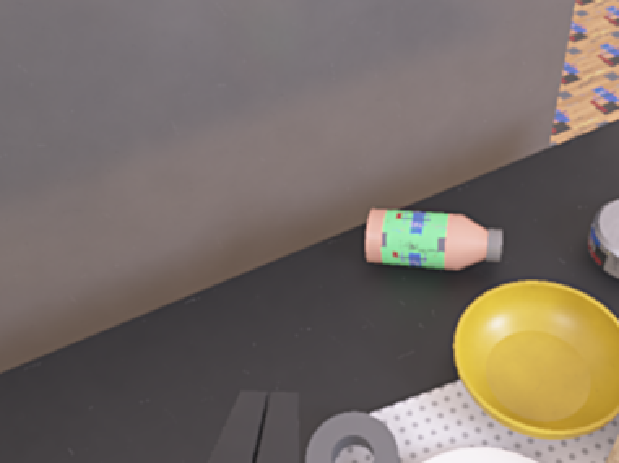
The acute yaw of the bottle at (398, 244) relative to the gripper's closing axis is 11 degrees.
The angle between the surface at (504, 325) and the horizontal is 35 degrees.
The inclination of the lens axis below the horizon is 46 degrees.
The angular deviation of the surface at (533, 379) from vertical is 90 degrees.
